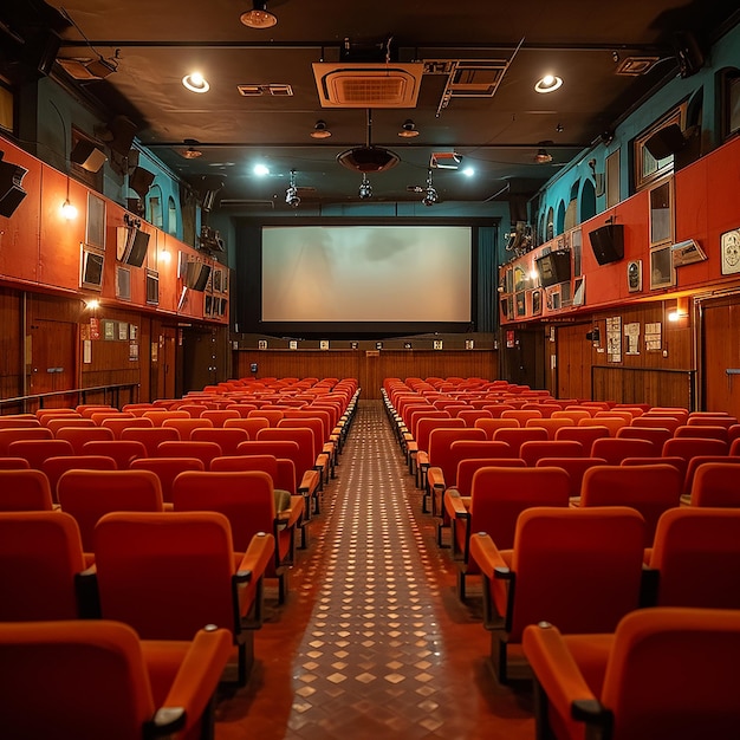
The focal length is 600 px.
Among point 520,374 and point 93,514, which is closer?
point 93,514

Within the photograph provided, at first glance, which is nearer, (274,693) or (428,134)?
(274,693)

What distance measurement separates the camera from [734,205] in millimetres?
7066

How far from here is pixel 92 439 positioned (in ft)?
16.7

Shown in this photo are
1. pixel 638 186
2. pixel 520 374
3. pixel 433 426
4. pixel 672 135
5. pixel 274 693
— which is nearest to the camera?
pixel 274 693

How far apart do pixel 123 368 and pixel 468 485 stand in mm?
10360

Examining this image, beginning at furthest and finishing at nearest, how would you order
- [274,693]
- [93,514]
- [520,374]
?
[520,374] → [93,514] → [274,693]

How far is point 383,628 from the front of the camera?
3.15 metres

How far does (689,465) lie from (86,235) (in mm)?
8989

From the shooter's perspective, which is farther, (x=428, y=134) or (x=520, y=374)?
(x=520, y=374)

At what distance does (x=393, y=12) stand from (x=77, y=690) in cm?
837

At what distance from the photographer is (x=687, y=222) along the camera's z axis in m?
8.16

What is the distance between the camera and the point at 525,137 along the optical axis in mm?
12484

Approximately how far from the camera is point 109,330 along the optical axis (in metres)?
11.8

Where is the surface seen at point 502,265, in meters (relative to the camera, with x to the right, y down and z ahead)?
(3.99, -3.14, 17.95)

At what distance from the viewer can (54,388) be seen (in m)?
9.94

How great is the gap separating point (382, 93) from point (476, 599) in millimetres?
6804

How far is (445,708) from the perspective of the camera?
239 centimetres

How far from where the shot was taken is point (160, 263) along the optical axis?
12750mm

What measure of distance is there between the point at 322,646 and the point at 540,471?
1405 mm

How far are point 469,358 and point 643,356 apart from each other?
823 cm

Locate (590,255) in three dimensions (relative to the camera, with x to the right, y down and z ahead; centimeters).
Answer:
(422, -218, 1146)

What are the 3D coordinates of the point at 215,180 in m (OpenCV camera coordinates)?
(-4.05, -4.98, 15.71)
